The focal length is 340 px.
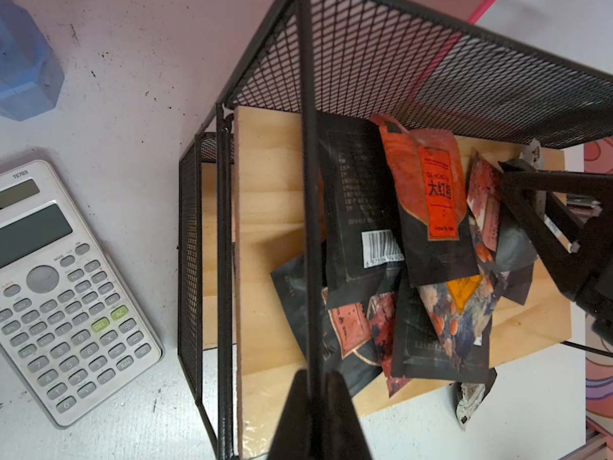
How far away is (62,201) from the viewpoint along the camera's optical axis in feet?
0.829

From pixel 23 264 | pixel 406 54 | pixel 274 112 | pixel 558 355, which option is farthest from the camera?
pixel 558 355

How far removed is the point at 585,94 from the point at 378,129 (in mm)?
102

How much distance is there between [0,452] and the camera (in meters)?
0.249

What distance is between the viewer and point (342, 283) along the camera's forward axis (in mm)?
164

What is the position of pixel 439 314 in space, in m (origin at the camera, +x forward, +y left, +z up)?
(0.184, -0.072, -0.042)

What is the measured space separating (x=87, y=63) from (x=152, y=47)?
0.172 ft

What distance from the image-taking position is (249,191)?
0.535ft

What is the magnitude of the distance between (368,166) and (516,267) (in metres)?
0.149

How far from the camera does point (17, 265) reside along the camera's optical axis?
242 mm

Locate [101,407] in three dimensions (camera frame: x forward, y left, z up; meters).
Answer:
(0.275, 0.160, -0.128)

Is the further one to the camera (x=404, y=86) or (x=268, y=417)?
(x=268, y=417)

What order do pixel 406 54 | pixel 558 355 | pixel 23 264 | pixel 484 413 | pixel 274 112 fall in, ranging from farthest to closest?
pixel 558 355
pixel 484 413
pixel 23 264
pixel 274 112
pixel 406 54

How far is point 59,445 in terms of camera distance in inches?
10.40

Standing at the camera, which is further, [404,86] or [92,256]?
[92,256]

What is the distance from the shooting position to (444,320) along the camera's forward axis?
18.7cm

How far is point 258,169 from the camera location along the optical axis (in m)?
0.164

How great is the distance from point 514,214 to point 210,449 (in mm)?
313

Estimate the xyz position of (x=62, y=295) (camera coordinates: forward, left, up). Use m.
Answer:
(0.255, 0.181, -0.044)

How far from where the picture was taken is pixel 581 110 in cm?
18.3

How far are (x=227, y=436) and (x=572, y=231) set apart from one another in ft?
0.781

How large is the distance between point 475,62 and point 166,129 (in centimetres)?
25.3
